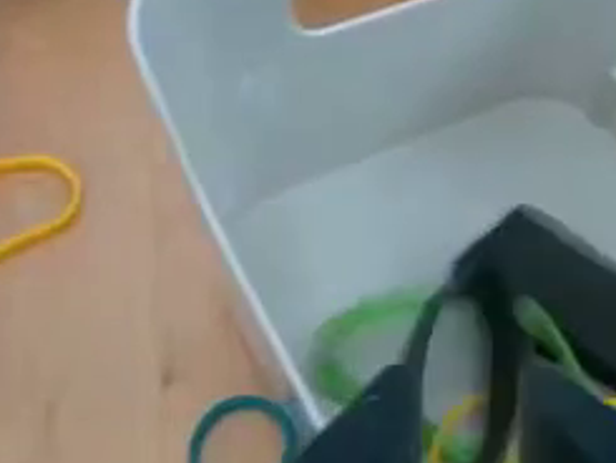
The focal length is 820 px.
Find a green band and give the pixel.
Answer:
(363, 335)

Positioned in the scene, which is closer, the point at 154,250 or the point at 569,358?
the point at 569,358

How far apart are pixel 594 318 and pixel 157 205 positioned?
0.12 meters

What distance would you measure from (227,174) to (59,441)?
7.3 cm

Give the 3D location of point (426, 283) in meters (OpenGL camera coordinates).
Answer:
(0.030, -0.013, -0.206)

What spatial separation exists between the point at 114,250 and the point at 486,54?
0.11m

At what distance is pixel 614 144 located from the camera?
0.22 m

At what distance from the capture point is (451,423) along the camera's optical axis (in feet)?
0.61

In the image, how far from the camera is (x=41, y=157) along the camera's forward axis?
0.23m

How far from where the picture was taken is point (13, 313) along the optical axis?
204 millimetres

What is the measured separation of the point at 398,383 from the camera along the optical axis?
9.7 cm

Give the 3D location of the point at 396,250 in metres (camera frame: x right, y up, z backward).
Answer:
(0.023, -0.005, -0.211)

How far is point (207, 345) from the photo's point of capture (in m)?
0.20

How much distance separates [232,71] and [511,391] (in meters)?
0.10

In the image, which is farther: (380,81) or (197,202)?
(380,81)

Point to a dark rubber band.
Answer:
(499, 406)

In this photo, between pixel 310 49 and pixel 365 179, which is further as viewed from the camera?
pixel 365 179

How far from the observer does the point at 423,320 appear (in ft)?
0.65

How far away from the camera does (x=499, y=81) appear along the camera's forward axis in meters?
0.22
